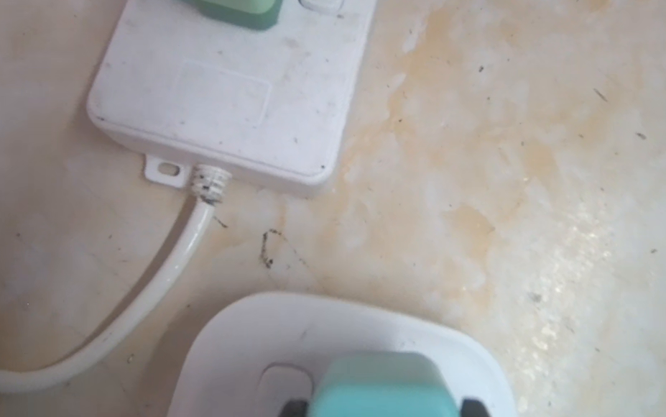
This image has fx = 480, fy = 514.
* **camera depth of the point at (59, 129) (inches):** 7
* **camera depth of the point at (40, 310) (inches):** 7
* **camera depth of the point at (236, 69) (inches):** 6
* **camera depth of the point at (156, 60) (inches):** 6
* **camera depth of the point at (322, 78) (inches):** 6
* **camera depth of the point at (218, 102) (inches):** 6
